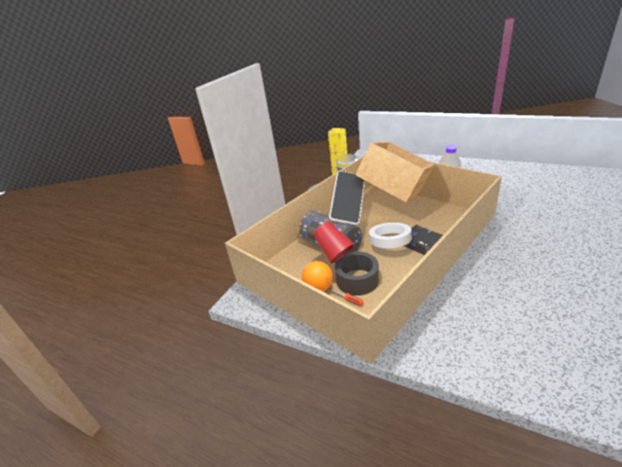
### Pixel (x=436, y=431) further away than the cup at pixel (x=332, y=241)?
yes

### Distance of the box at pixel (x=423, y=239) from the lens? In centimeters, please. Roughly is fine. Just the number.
93

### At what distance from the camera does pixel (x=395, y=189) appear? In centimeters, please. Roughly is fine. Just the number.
93

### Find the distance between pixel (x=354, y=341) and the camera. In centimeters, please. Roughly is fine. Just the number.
69

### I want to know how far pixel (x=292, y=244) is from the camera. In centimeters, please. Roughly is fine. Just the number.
103

